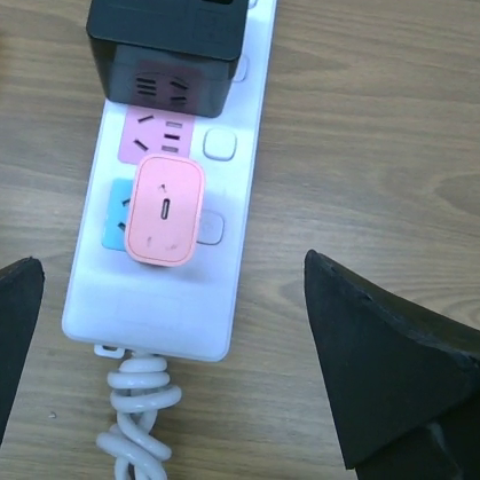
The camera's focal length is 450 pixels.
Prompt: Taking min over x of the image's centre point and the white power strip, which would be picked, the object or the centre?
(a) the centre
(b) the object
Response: (b) the object

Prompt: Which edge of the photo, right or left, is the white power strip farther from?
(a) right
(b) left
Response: (a) right

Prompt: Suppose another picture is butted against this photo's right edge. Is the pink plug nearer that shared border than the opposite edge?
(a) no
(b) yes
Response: (a) no

